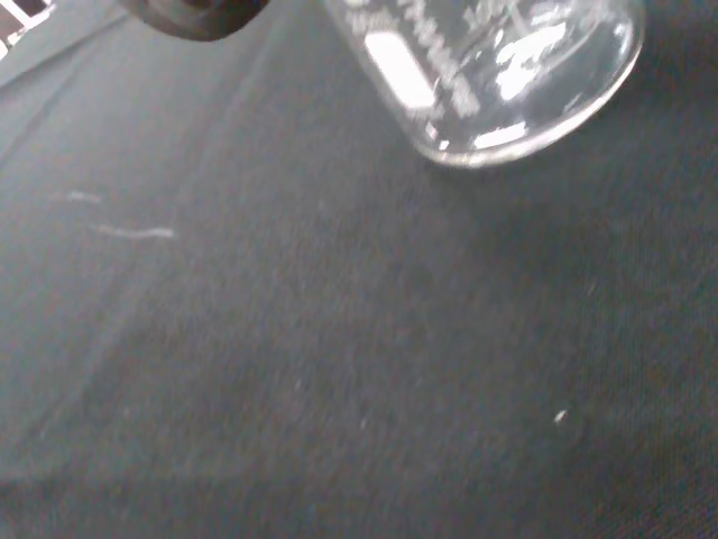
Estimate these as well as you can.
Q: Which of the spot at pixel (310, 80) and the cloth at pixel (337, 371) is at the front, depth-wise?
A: The nearer to the camera, of the spot at pixel (310, 80) and the cloth at pixel (337, 371), is the cloth at pixel (337, 371).
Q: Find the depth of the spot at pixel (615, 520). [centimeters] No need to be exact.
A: The distance from the camera to the spot at pixel (615, 520) is 10 cm.
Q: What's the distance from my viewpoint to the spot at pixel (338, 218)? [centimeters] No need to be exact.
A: The spot at pixel (338, 218) sits 20 cm from the camera.
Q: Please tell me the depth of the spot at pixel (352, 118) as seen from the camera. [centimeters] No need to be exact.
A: The spot at pixel (352, 118) lies at roughly 23 cm from the camera.
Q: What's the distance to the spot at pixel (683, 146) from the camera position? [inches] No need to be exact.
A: The z-distance from the camera to the spot at pixel (683, 146) is 6 in.
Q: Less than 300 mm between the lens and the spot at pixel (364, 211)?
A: Yes.
